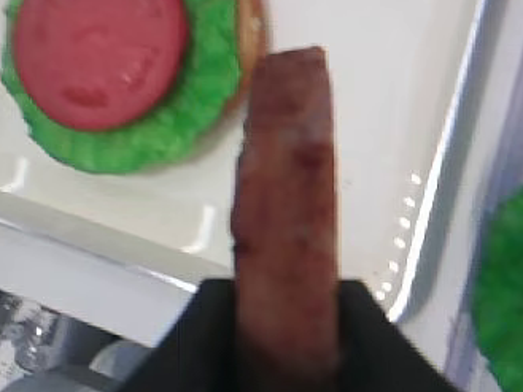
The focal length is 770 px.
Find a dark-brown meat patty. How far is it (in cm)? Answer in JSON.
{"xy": [286, 180], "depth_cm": 10.2}
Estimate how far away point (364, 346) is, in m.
0.09
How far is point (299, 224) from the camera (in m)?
0.10
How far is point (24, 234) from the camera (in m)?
0.39
